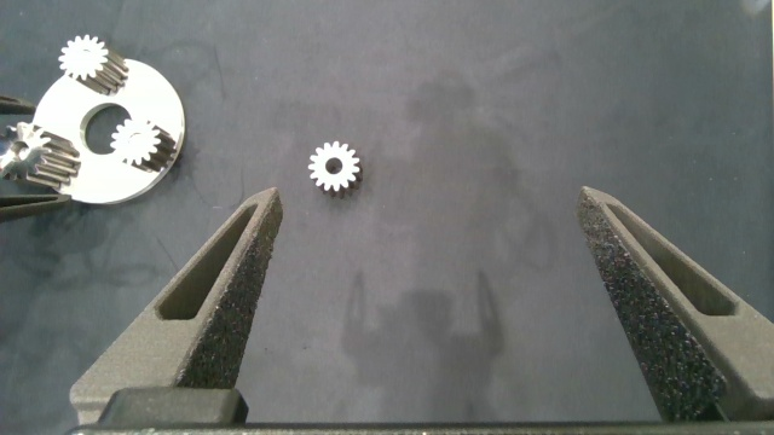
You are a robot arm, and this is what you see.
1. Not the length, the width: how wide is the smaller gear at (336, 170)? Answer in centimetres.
3.8
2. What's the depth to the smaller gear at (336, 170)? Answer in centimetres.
33.3
